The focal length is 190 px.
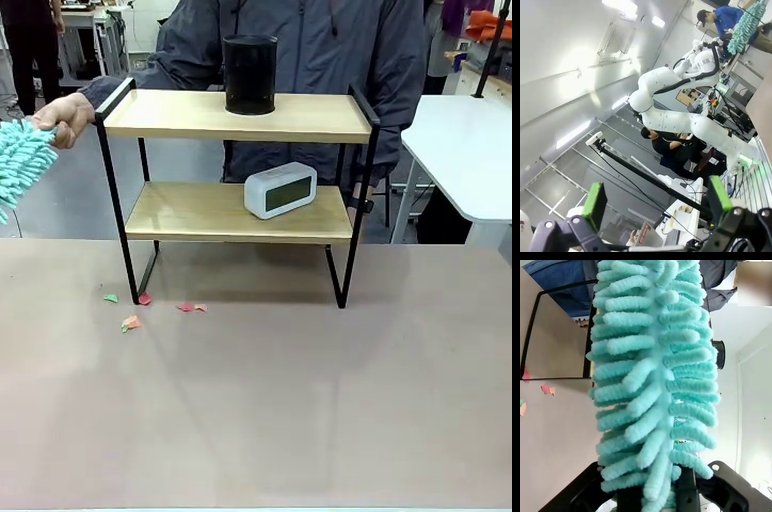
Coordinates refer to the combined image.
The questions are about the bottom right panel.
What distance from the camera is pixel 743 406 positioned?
10.583 feet

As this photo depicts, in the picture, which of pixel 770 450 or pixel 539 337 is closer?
pixel 539 337

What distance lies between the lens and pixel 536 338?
37.2 centimetres

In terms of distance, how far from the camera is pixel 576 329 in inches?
22.44

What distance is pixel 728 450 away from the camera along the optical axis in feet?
10.585

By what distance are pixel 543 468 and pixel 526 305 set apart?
375mm

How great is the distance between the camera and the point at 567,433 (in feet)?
1.697

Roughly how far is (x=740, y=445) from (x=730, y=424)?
475 mm

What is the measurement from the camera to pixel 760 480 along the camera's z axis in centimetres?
236.1

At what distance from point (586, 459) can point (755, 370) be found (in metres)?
2.984

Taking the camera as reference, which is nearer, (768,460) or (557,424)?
(557,424)

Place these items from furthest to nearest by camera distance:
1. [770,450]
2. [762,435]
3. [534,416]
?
1. [762,435]
2. [770,450]
3. [534,416]

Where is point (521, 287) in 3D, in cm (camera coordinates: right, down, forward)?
(-25.6, -20.6, 29.7)

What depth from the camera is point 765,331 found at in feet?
7.797

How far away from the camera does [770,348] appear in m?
2.297

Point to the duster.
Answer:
[652,365]

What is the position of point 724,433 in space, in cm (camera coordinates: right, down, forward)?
(146.2, 88.2, 328.6)

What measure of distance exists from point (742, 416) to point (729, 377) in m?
0.793
